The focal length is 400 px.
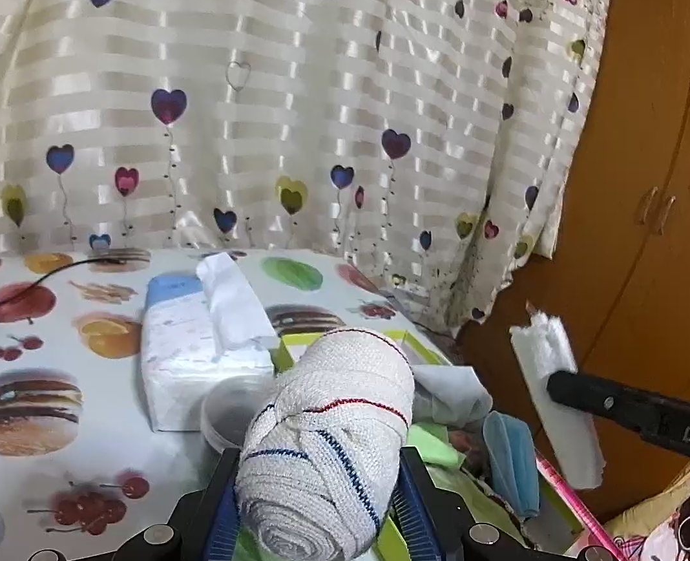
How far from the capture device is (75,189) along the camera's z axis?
0.513m

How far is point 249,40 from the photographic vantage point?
559 millimetres

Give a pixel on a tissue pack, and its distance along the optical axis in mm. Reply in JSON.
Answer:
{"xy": [202, 355], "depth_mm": 250}

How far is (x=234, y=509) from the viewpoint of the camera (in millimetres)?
88

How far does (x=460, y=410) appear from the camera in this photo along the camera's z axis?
0.294 meters

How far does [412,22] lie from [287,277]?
59.1 cm

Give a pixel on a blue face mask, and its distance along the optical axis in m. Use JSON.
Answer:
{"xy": [512, 465], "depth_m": 0.256}

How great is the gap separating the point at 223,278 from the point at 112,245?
38.6cm

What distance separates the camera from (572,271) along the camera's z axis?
0.933m

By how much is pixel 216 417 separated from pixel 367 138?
2.254 ft

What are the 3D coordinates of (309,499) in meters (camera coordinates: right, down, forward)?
(-0.008, 0.049, 0.080)

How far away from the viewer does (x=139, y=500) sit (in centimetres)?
19.9

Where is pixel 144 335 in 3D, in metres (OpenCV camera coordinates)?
(-0.155, 0.038, 0.279)

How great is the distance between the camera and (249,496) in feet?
0.268

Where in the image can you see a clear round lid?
[225,416]

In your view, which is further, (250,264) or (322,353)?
(250,264)

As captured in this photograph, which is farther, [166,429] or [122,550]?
[166,429]

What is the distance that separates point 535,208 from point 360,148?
0.490 m

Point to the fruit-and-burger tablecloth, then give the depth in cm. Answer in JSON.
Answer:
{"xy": [15, 329], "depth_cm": 29.8}

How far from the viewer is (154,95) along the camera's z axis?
56.0 cm

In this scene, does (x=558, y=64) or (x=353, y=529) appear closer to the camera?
(x=353, y=529)
